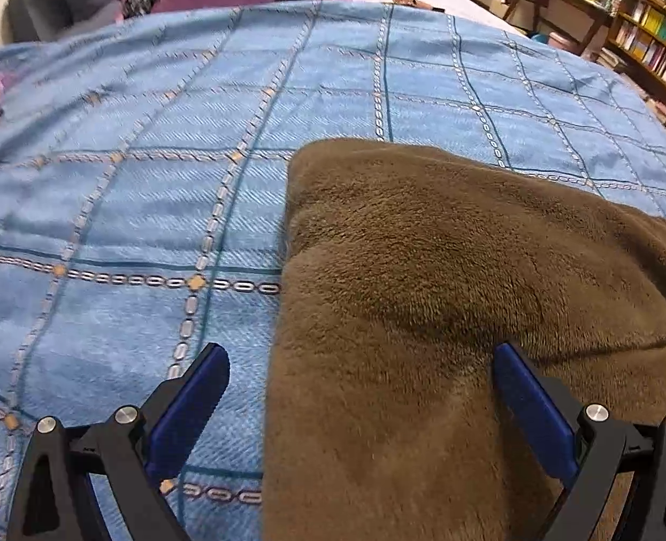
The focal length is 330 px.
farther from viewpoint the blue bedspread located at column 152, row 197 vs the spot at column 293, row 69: spot at column 293, row 69
